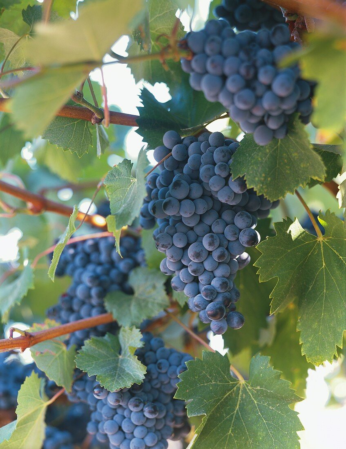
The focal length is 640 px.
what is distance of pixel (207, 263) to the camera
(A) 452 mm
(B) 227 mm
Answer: (A) 452 mm
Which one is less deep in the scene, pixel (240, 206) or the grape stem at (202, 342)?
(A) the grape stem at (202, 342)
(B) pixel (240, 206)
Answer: (B) pixel (240, 206)
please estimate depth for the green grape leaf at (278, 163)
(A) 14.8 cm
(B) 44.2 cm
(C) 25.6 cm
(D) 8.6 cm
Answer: (B) 44.2 cm
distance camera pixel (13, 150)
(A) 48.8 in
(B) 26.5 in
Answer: (B) 26.5 in
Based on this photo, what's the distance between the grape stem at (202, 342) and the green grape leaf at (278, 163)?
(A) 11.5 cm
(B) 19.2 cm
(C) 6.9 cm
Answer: (B) 19.2 cm
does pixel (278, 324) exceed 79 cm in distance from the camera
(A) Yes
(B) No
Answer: (B) No
